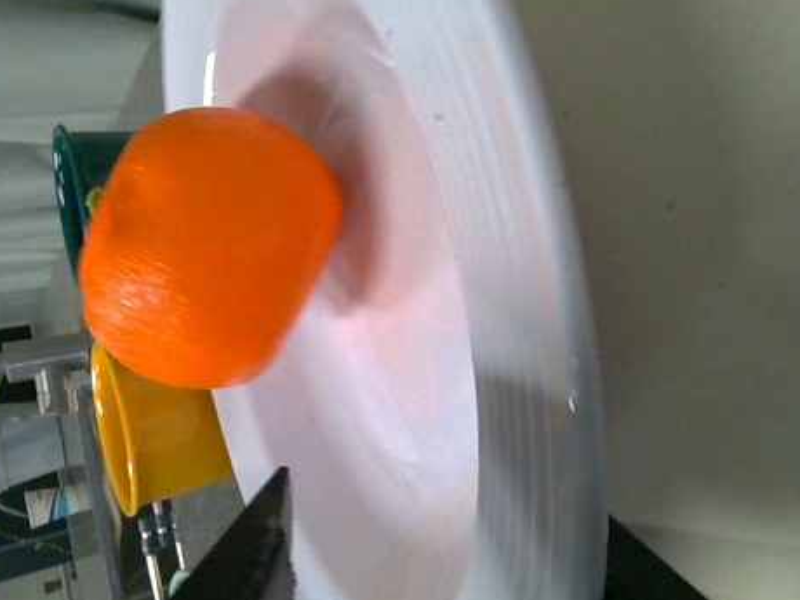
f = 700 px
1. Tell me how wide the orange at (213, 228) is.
0.054 m
